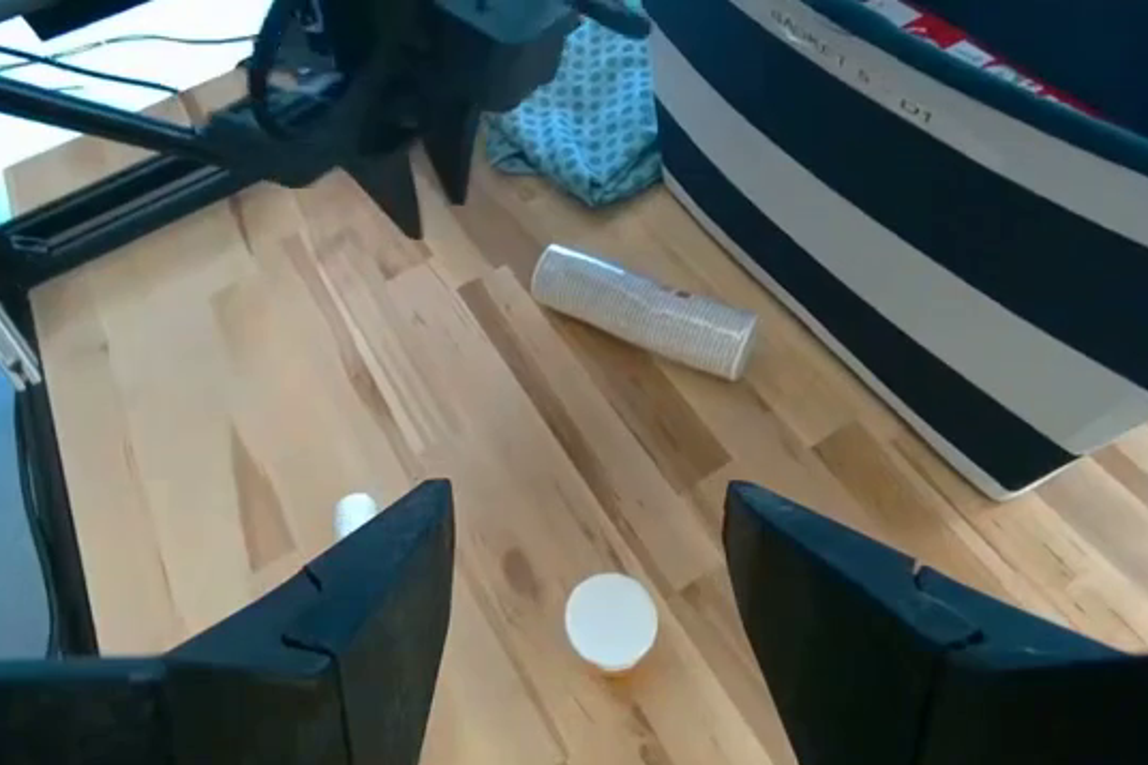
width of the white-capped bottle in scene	46 millimetres.
